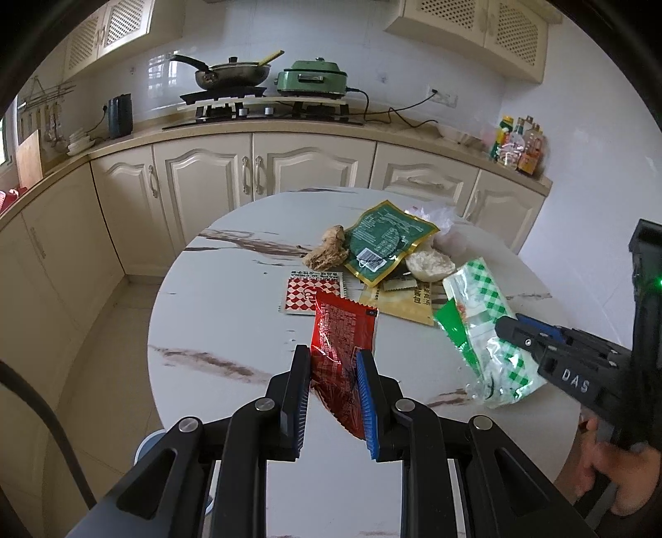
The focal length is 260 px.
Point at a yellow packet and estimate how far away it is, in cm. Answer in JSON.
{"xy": [412, 303], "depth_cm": 30.8}
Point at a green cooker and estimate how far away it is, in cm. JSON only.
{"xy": [318, 77], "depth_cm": 72.1}
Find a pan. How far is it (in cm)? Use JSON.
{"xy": [233, 73], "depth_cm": 72.7}
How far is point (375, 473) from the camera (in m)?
0.171
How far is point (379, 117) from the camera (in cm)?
112.8
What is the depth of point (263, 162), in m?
0.861
